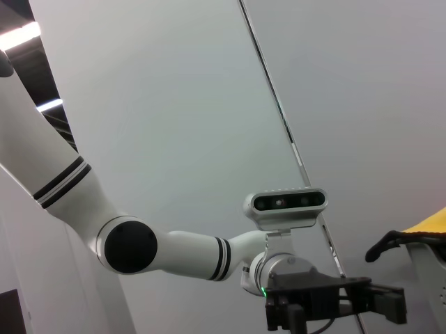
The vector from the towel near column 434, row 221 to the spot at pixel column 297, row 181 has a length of 24 cm.
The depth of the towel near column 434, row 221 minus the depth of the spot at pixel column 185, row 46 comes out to -27 cm.
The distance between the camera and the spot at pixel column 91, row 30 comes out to 88 cm.
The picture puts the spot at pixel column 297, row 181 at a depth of 72 cm.
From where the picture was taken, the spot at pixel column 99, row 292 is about 106 cm away.
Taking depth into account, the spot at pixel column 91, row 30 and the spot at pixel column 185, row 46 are 23 cm apart.
